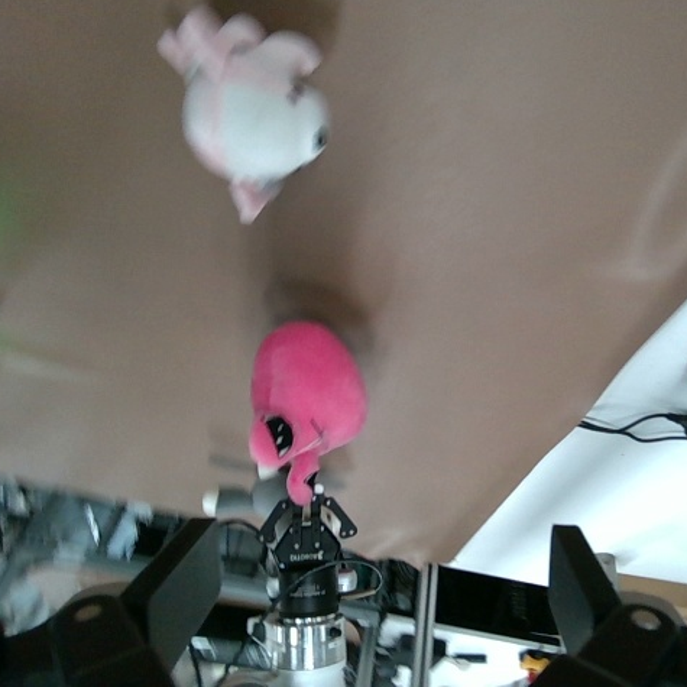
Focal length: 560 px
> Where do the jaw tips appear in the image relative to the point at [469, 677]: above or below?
above
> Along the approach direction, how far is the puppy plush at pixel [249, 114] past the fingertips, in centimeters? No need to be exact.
30
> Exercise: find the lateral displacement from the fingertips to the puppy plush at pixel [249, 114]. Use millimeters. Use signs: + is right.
-127
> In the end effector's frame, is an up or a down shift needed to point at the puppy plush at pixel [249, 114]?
up
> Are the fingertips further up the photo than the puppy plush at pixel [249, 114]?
no
